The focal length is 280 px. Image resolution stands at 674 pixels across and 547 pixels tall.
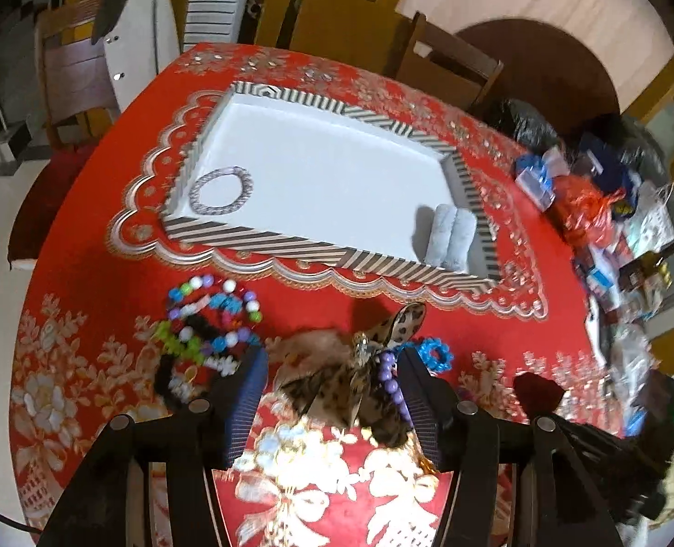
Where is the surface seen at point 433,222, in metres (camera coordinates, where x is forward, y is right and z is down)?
(0.293, 0.104, -0.055)

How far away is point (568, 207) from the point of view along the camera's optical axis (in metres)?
0.455

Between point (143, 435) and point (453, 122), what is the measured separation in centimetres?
67.7

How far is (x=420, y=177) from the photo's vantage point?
1.174ft

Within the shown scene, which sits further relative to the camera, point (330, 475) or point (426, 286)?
point (426, 286)

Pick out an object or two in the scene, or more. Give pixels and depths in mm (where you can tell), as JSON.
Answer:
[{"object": "white fluffy scrunchie", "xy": [450, 236], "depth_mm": 273}, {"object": "striped tray", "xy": [316, 249], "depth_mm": 218}, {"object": "silver bracelet", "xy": [219, 190]}, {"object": "leopard-print bow", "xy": [358, 379], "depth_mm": 189}]

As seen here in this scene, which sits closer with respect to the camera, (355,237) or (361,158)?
(355,237)

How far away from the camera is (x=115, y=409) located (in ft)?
0.453

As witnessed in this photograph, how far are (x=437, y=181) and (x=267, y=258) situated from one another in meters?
0.271

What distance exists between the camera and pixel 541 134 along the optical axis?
71.8 centimetres

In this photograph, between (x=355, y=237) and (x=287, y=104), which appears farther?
(x=287, y=104)

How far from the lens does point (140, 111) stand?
10.22 inches

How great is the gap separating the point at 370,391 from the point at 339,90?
45.5 cm

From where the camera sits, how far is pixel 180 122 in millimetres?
270

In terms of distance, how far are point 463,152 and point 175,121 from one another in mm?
477

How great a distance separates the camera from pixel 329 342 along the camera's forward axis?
220 mm

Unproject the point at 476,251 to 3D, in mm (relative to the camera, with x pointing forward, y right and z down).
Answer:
(313, 168, -28)

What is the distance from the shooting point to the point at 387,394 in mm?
183
